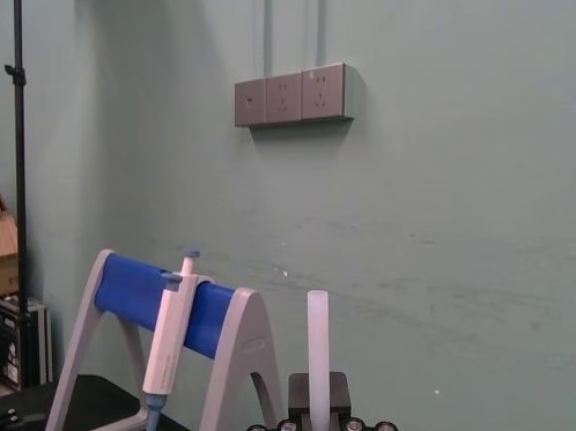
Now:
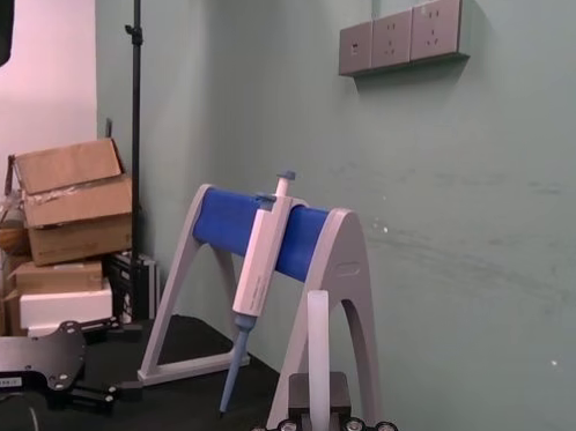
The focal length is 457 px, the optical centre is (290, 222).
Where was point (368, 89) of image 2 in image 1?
[263, 140]
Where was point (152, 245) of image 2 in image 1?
[40, 286]
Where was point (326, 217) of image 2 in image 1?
[232, 297]
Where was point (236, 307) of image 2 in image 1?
[147, 388]
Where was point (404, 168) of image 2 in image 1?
[299, 216]
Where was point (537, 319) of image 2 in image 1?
[421, 354]
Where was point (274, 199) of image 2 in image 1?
[180, 279]
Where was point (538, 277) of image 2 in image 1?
[420, 317]
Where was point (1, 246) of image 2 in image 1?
out of view
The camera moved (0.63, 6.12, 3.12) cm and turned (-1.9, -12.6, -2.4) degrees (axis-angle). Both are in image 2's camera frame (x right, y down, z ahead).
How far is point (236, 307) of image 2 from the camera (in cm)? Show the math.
Match in image 1: (147, 388)
Lens distortion: small
With the camera's turn undone = (147, 388) rotated by (1.9, 12.6, 2.4) degrees = (247, 360)
Parallax in y = 360 - 307 = 53 px
Pixels from centre = 360 - 222 = 138 px
Depth = (focal length * move down - pixels from centre * move ahead) / parallax = (457 * 6.12 - 138 * 3.12) / 53 = (2796.84 - 430.56) / 53 = 2366.28 / 53 = 44.6 cm
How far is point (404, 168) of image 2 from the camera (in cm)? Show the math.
Match in image 1: (299, 216)
Lens distortion: small
With the camera's turn undone = (299, 216) rotated by (1.9, 12.6, 2.4) degrees = (402, 203)
Parallax in y = 203 - 168 = 35 px
Pixels from centre = 203 - 222 = -19 px
Depth = (focal length * move down - pixels from centre * move ahead) / parallax = (457 * 6.12 - (-19) * 3.12) / 35 = (2796.84 - (-59.28)) / 35 = 2856.12 / 35 = 81.6 cm
